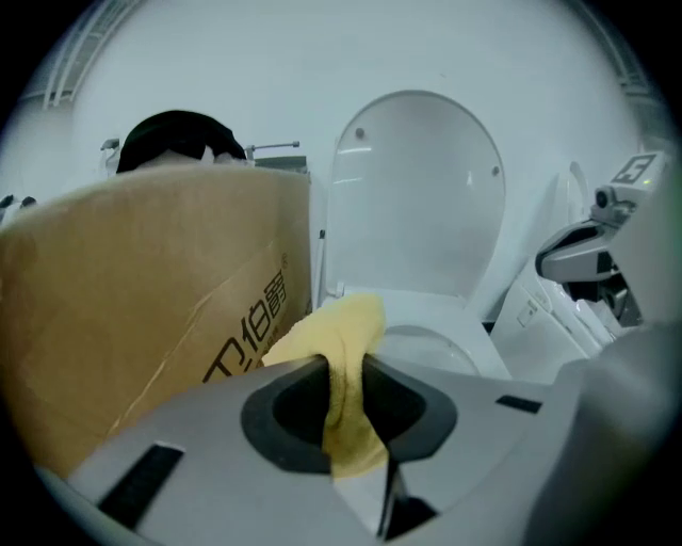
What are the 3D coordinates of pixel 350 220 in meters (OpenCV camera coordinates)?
(0.015, -0.096, 0.279)

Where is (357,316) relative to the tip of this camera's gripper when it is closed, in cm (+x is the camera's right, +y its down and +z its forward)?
(0.3, -2.3, 0.2)

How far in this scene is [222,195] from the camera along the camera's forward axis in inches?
5.32

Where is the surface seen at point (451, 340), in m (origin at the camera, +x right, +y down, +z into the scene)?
(0.212, 0.129, 0.263)

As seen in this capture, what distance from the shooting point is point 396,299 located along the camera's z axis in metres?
0.324

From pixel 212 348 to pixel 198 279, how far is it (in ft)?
0.269

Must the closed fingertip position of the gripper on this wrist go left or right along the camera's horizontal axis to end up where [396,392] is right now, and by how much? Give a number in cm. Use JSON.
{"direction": "right", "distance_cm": 2.0}

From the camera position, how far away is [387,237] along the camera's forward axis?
0.952 feet

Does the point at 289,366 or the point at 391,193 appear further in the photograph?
the point at 391,193

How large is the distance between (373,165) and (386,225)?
10.6 centimetres

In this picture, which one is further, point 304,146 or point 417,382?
point 304,146

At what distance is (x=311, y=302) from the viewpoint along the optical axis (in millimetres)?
655

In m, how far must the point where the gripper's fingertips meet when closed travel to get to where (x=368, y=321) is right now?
0.022

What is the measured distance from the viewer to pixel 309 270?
1.890 ft

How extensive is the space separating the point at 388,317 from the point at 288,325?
0.247 metres

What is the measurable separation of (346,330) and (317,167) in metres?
0.504

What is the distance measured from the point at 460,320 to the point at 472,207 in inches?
9.10

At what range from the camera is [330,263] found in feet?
1.044

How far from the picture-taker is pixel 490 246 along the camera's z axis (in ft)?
0.881

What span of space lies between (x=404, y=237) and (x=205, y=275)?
30.7 centimetres

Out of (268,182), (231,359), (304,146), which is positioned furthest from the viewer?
(304,146)

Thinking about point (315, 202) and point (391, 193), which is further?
point (315, 202)

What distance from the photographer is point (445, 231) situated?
27.3 centimetres

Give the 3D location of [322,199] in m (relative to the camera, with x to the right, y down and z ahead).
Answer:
(-0.062, -0.241, 0.494)

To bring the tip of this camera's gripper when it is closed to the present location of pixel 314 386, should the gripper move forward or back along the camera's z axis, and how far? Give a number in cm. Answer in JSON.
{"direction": "back", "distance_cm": 3.0}

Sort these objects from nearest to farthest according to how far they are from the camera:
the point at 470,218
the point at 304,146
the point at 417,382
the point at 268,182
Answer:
1. the point at 417,382
2. the point at 268,182
3. the point at 470,218
4. the point at 304,146

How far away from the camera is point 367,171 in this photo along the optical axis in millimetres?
241
